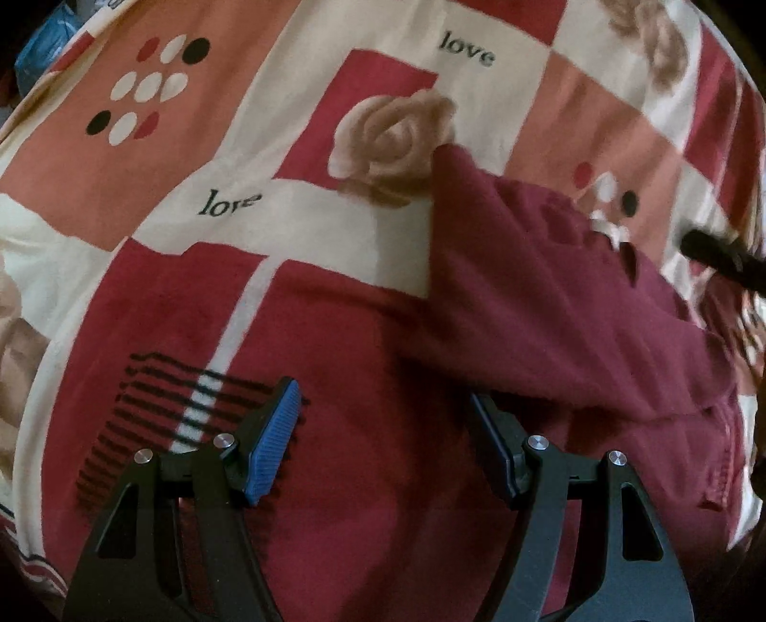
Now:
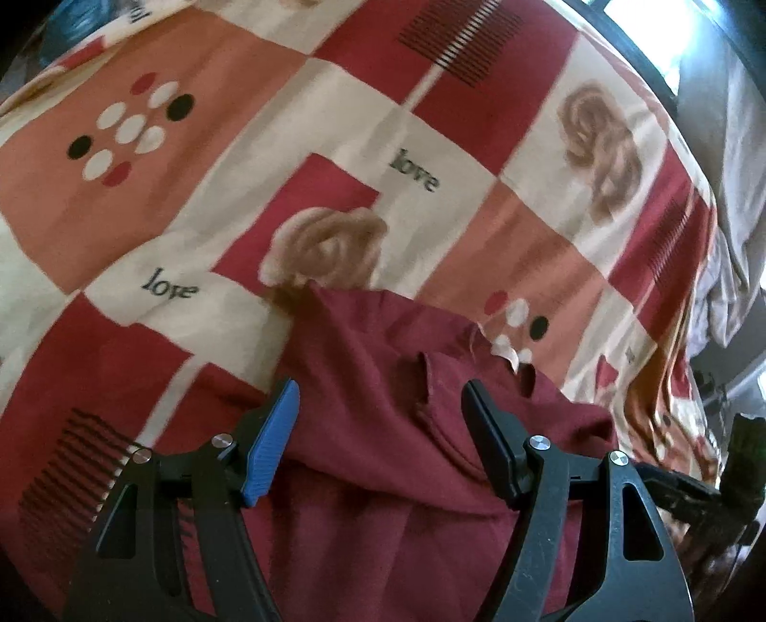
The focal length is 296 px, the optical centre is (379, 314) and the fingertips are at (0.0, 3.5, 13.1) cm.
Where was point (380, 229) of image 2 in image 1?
[448, 107]
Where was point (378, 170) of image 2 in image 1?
[429, 53]
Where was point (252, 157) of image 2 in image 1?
[289, 70]
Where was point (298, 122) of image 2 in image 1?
[328, 26]
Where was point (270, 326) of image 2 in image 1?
[352, 214]
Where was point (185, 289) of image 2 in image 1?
[248, 200]
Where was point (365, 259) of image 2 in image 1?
[440, 137]
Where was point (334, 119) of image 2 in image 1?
[365, 16]
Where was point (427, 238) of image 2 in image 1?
[498, 113]
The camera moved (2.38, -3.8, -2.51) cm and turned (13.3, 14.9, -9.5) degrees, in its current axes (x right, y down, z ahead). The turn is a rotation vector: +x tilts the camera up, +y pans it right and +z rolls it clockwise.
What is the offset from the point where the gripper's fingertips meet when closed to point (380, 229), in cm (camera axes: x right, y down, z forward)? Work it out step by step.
Same point in image 1: (448, 107)
Lens distortion: too large to triangulate
Depth by eye ≈ 28.3 cm
Right of the camera ≈ 0.1 cm
Down from the camera ≈ -8.3 cm
Offset = (right, down, depth) - fingertips = (0.1, -8.3, 28.3) - (0.0, 3.5, 13.1) = (0.1, -11.8, 15.2) cm
If I closed now, would that point be between the fingertips? no
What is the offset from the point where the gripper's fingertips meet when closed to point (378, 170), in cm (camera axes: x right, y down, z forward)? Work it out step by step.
Same point in image 1: (429, 53)
Lens distortion: too large to triangulate
Depth by eye ≈ 27.3 cm
Right of the camera ≈ -0.1 cm
Down from the camera ≈ -14.5 cm
Offset = (right, down, depth) - fingertips = (-0.1, -14.5, 27.3) - (0.0, 3.5, 13.1) = (-0.1, -18.0, 14.2) cm
If I closed now, would that point be between the fingertips? no
